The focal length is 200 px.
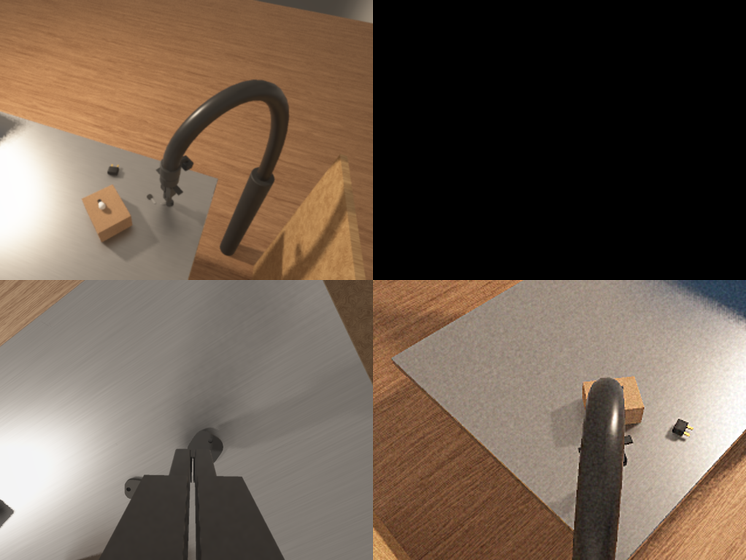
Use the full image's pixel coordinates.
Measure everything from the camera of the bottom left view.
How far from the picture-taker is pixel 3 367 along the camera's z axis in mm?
172

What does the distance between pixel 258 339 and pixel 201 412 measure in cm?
7.0

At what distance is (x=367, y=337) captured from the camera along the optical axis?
52.0cm

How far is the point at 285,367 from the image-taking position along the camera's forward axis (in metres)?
0.153

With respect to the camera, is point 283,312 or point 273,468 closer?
point 283,312

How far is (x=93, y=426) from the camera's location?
0.572ft

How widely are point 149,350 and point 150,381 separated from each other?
0.024m

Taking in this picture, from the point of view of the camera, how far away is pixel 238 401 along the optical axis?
0.525 feet

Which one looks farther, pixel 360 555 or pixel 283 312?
pixel 360 555

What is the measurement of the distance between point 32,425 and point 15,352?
0.062 metres

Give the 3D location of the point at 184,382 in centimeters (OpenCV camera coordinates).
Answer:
(-0.1, -3.0, 16.1)

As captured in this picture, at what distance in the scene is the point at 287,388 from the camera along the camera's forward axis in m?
0.155

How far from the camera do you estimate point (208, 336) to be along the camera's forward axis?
0.504 ft

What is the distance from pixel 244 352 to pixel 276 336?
2.5cm

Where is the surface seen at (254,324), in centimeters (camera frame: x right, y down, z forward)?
(5.1, -7.1, 14.9)

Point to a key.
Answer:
(204, 443)

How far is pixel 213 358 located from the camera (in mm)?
156

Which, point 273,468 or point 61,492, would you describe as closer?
point 273,468
